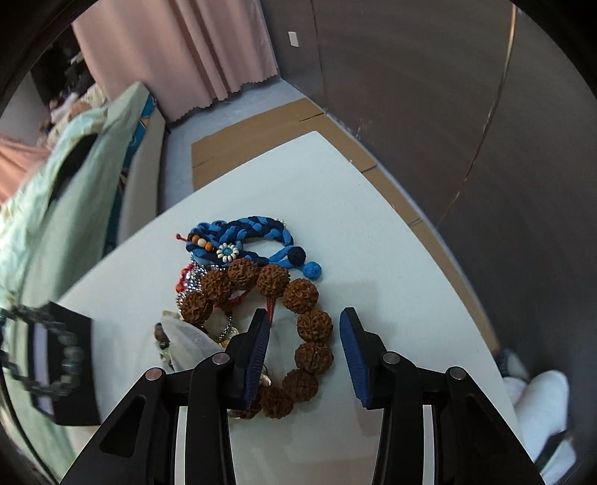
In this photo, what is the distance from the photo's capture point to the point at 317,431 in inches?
4.02

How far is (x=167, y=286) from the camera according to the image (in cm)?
15.8

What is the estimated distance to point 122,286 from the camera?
0.552 ft

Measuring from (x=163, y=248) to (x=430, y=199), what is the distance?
25.29 inches

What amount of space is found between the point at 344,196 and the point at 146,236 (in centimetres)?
18.4

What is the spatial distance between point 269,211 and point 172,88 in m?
1.447

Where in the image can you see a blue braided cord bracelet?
(258, 232)

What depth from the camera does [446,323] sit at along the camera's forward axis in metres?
0.111

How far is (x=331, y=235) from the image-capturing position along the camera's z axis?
149 mm

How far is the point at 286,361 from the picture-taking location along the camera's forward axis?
0.403 ft

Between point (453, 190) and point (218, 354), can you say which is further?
point (453, 190)

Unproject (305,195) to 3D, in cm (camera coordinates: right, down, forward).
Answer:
(0.3, -4.5, 16.7)

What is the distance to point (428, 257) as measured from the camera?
0.129 meters

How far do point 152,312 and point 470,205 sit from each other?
23.51 inches

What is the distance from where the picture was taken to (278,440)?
0.337 feet

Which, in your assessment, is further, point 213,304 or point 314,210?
point 314,210

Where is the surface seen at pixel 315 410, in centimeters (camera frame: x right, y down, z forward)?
(0.7, 8.6, 10.8)

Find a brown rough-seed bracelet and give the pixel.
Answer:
(302, 325)

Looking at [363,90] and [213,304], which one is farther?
[363,90]
